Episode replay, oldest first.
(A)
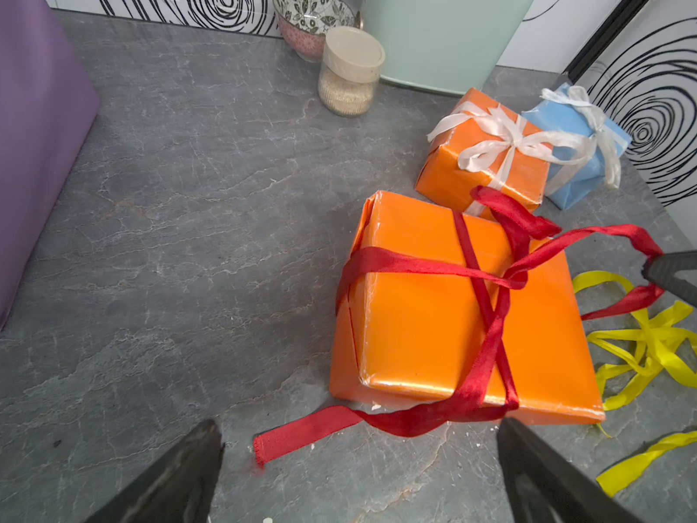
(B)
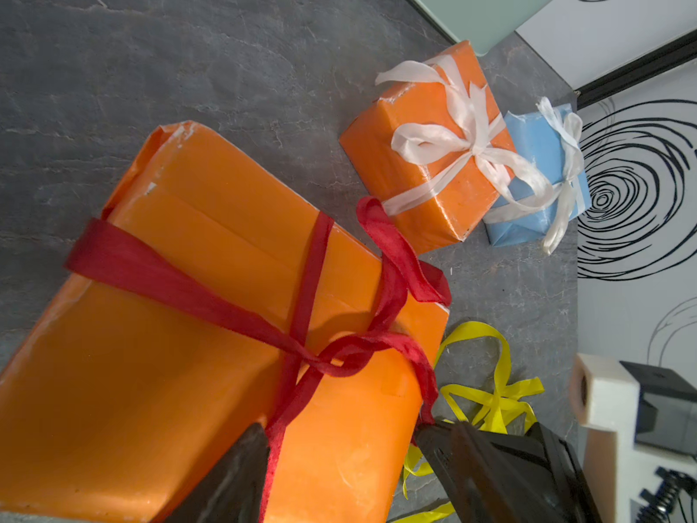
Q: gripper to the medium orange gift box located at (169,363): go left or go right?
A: left
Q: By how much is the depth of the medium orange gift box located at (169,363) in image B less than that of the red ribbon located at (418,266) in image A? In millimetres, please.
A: 91
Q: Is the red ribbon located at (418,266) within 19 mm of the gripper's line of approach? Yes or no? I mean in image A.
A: no
